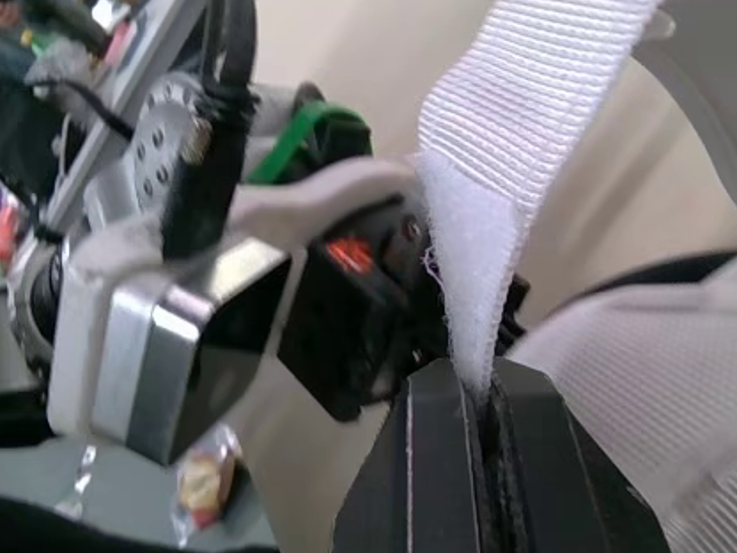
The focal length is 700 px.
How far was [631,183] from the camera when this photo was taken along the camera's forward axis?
8.58 inches

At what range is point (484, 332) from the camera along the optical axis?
0.08 m

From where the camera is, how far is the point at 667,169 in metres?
0.21

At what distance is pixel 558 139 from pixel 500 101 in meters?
0.01

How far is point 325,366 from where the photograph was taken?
0.578 ft

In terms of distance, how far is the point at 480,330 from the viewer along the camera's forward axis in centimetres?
8.3

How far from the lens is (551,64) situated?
8.3cm

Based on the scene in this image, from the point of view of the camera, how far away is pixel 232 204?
0.526 ft

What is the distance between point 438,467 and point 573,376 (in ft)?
0.29

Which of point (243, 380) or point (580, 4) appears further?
point (243, 380)

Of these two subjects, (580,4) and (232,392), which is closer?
(580,4)

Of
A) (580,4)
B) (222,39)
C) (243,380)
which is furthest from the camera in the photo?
(243,380)

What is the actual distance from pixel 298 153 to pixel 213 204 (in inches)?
2.71

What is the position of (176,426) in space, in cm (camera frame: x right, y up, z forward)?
(-3.7, -2.9, 13.7)

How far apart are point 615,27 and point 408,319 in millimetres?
99

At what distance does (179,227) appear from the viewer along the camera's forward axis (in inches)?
5.51

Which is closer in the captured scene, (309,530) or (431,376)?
(431,376)

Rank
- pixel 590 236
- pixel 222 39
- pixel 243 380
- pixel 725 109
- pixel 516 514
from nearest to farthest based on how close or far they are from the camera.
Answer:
pixel 516 514 < pixel 725 109 < pixel 222 39 < pixel 243 380 < pixel 590 236

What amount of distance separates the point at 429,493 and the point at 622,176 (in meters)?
0.18

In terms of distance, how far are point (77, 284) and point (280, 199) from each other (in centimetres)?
5.4

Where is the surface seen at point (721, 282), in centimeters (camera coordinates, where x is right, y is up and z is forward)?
(7.9, -0.1, 15.1)

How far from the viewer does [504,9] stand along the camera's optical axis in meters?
0.09

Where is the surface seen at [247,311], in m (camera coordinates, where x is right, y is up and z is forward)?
(-0.026, -0.008, 0.151)
